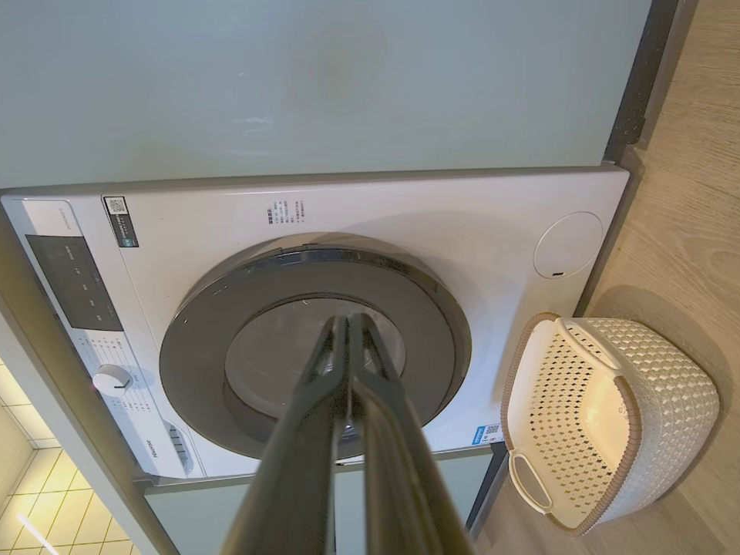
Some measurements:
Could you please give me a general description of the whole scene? The view is turned sideways and shows a white front-loading washing machine with a round dark door, set among pale blue-green panels. An empty cream basket stands on the wood-look floor in front of it, and pale tiles can be seen at one edge. A dark gripper reaches in from the edge of the picture towards the machine's door.
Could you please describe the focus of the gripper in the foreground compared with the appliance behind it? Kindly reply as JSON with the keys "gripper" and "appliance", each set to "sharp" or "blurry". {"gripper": "blurry", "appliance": "sharp"}
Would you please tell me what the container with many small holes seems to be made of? It seems to be made of plastic, moulded with a woven-looking pattern.
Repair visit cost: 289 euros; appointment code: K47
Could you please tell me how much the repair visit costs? The repair visit costs 289 euros.
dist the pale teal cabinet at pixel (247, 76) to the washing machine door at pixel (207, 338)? Approx. 35.6 cm.
